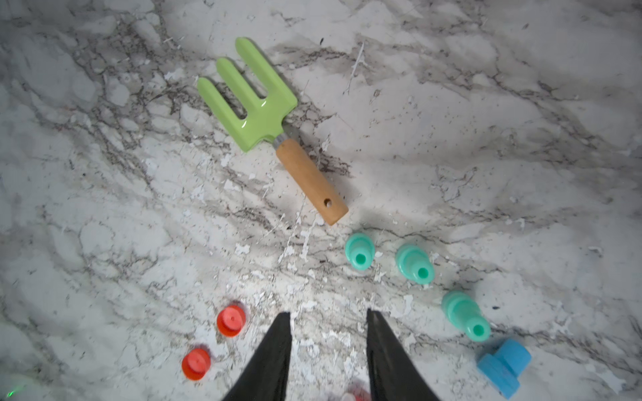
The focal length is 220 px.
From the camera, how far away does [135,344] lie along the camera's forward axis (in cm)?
23.7

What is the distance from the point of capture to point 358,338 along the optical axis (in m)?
0.21

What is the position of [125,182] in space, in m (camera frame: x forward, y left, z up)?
(0.236, 0.207, 0.016)

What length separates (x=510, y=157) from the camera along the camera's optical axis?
19.8cm

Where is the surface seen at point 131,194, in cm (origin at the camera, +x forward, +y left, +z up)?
(23.5, 20.0, 0.4)

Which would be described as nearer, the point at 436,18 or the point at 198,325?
the point at 436,18

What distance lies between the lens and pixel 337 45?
21.1 cm

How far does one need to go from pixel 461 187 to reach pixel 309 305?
0.571 feet

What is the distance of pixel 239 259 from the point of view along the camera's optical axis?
22.3 centimetres

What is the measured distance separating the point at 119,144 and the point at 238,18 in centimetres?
17.3

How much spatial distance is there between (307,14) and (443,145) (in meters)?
0.17

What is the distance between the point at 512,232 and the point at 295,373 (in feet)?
0.77

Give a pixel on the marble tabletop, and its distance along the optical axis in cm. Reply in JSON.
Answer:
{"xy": [103, 174], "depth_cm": 23.8}

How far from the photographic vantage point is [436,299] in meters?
0.20

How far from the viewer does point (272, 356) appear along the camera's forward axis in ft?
0.23

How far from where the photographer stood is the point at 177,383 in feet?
0.76
